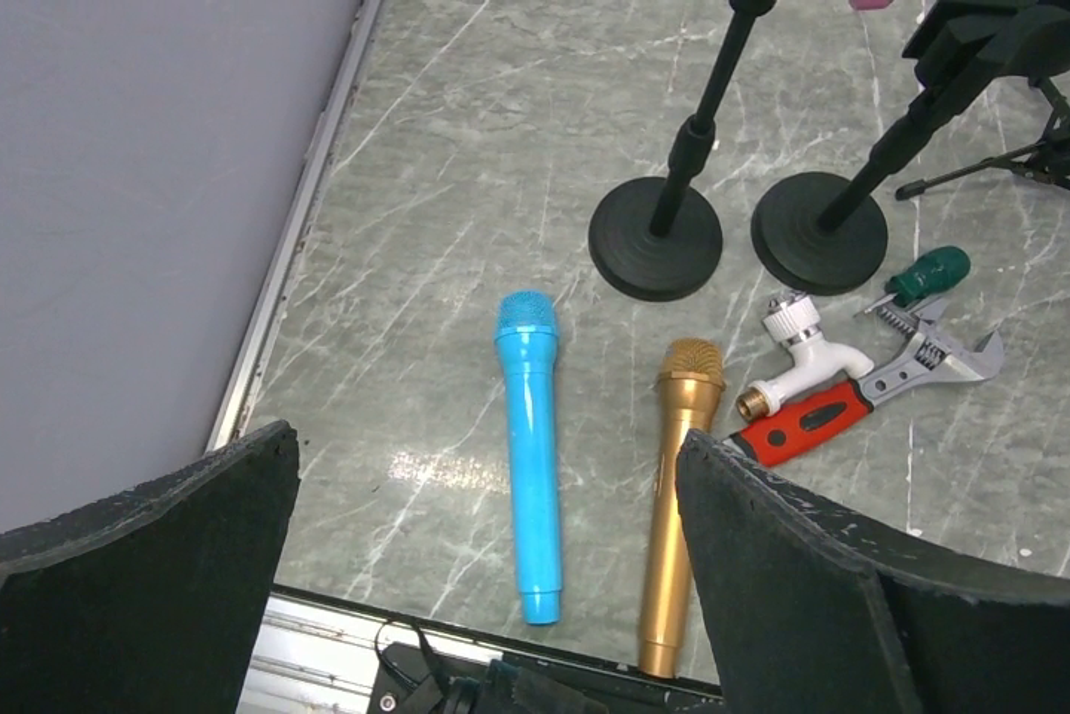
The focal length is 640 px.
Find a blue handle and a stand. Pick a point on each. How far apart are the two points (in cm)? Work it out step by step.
Blue handle: at (526, 348), depth ≈ 46.6 cm
Stand: at (1051, 159), depth ≈ 50.2 cm
Difference in the image plane ≈ 44.2 cm
Depth difference = 50.2 - 46.6 = 3.6 cm
Straight-line distance = sqrt(difference in the image plane^2 + depth difference^2) = sqrt(44.2^2 + 3.6^2) = 44.3 cm
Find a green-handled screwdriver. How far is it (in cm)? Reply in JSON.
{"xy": [938, 271], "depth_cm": 49.8}
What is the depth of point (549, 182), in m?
0.556
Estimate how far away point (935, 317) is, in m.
0.502
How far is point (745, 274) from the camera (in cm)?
53.0
